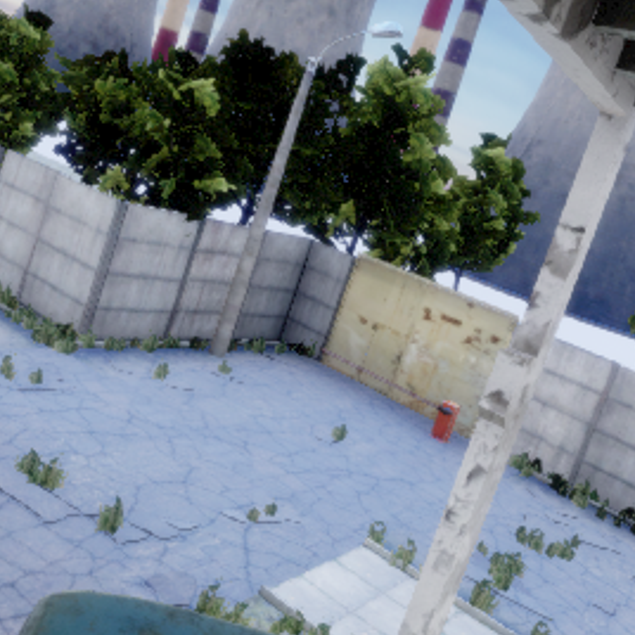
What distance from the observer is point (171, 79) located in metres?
20.7

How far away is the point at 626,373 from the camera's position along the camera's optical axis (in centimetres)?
2020

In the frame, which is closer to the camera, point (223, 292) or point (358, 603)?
point (358, 603)

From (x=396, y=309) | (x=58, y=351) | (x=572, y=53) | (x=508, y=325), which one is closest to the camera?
(x=572, y=53)

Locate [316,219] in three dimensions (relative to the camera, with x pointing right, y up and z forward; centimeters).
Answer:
(-3, 330, 2462)

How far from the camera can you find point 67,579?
10.2 meters

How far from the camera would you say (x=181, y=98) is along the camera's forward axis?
2132 centimetres

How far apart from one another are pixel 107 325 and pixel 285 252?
7.11 metres

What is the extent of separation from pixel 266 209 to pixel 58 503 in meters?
11.6

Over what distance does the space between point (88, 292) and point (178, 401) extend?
397 centimetres

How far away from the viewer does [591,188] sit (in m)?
8.01

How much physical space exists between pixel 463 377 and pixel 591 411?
3762 millimetres

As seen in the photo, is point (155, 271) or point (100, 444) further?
point (155, 271)

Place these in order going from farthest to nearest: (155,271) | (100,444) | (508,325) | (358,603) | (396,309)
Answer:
(396,309) → (508,325) → (155,271) → (100,444) → (358,603)

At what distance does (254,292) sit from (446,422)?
7.41 metres

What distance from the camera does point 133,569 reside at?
10.8 meters

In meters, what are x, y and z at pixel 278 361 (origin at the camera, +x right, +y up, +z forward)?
(-1.21, -1.28, 23.86)

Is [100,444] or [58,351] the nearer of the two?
[100,444]

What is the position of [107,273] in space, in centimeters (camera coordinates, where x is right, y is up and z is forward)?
(-531, 118, 1920)

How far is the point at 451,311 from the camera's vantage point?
2309cm

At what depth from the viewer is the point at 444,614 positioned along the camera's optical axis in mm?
9082

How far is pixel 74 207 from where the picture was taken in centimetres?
1964

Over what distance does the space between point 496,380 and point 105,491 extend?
24.0ft
